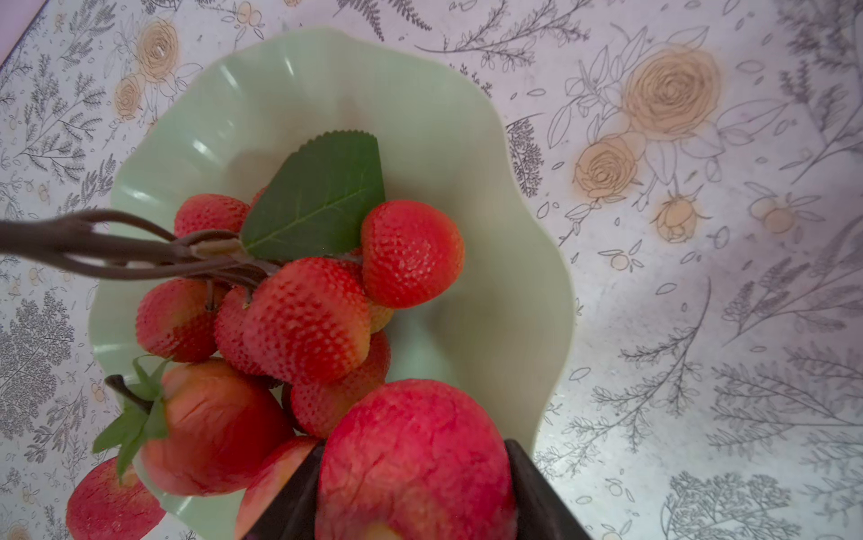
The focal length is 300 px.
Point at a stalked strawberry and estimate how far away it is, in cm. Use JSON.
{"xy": [411, 239], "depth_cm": 10.2}
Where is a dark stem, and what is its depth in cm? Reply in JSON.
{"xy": [142, 402], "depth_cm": 11.9}
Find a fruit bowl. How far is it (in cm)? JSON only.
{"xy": [280, 87], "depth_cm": 13.7}
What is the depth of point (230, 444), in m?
0.121
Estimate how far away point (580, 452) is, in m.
0.159
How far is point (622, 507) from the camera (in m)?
0.155
